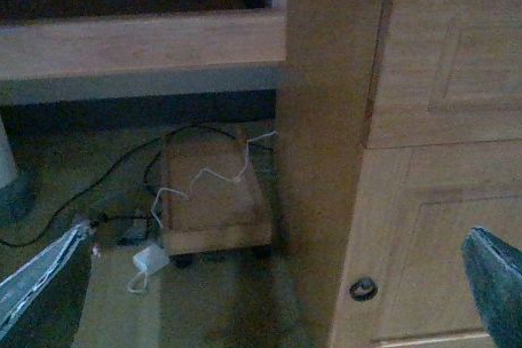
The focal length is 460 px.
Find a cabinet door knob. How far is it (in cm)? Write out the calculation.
Position in the image: (362, 289)
Edges: (354, 300), (373, 280)
Apparent span = sqrt((373 - 354)^2 + (300 - 280)^2) = 28 px
Actual span ≈ 4.1 cm
Depth = focal length * actual span / apparent span = 460 * 4.1 / 28 = 67.4 cm
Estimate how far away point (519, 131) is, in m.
0.525
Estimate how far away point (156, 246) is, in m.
1.072
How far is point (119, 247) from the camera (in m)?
1.097
